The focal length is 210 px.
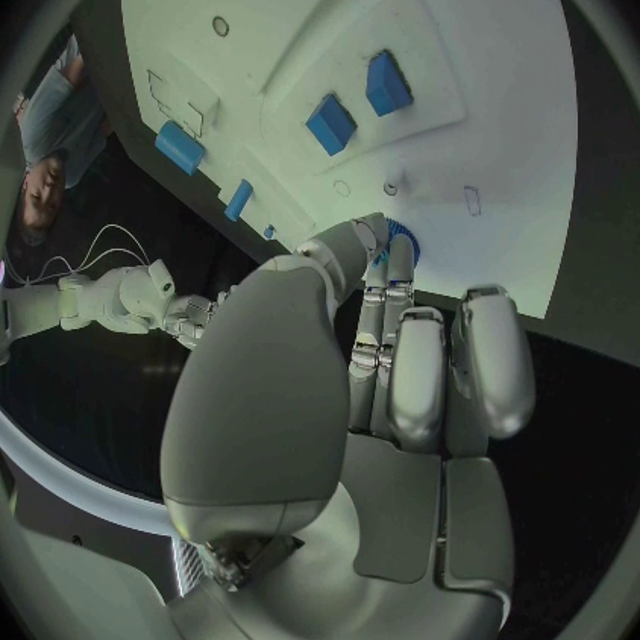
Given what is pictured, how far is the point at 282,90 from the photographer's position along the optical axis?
0.099 metres

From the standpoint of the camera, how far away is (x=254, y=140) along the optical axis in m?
0.156

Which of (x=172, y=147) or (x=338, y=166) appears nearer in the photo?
(x=338, y=166)

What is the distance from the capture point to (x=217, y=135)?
0.170 m

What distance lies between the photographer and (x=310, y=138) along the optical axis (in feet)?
0.392

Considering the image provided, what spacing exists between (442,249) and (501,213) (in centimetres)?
6.4

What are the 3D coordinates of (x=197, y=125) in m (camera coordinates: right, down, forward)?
(-0.110, -0.136, 0.130)

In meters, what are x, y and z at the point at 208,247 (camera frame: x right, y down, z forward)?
(-0.451, -0.229, 0.735)

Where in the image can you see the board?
(464, 40)

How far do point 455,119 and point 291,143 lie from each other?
0.377ft

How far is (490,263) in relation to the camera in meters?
0.124

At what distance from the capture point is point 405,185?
12.1 cm

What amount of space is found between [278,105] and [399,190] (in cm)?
10.0

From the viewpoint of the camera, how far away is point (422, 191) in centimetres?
11.7

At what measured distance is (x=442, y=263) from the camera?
0.165m

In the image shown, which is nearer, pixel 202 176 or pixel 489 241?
pixel 489 241

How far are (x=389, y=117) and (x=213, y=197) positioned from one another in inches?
15.80

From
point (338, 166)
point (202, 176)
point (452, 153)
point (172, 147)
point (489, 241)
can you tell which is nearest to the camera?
point (452, 153)
